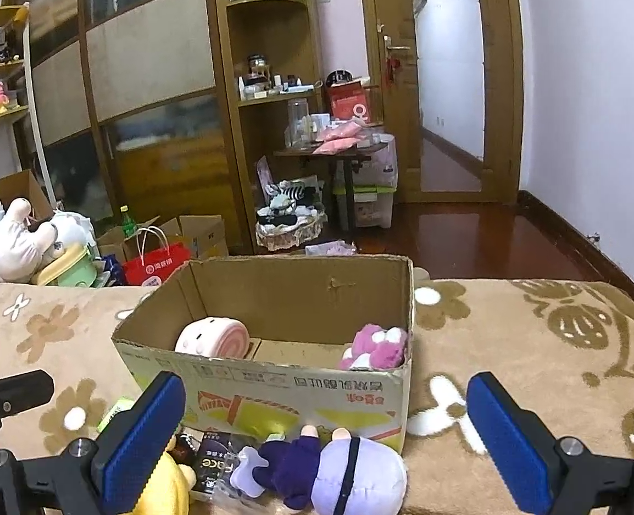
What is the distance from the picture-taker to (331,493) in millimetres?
179

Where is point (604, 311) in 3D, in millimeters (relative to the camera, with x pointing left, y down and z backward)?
(-388, 66, -333)

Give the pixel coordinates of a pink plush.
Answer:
[377,347]

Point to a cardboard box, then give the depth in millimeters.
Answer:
(273, 391), 216 millimeters

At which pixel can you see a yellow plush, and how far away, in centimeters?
(160,509), 16.3 centimeters

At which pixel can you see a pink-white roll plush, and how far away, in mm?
(213, 339), 318 mm

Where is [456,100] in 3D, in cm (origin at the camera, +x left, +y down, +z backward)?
(-78.1, -90.3, -167.1)

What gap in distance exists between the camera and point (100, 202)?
1567 millimetres

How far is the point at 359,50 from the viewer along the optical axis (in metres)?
1.562

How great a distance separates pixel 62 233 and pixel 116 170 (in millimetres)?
688

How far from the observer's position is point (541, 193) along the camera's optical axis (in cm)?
162.4

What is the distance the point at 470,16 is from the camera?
1.401 meters

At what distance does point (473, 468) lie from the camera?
209mm

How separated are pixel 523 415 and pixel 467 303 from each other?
34.7cm

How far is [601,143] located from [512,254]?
0.689 meters

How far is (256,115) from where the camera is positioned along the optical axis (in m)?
1.358

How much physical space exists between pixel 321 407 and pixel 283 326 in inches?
6.54

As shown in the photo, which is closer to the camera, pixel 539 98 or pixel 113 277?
pixel 113 277

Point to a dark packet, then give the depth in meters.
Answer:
(215, 454), 0.233 meters

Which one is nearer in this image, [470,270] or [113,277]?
[113,277]

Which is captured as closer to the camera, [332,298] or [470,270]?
[332,298]

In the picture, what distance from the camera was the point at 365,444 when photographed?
205 mm
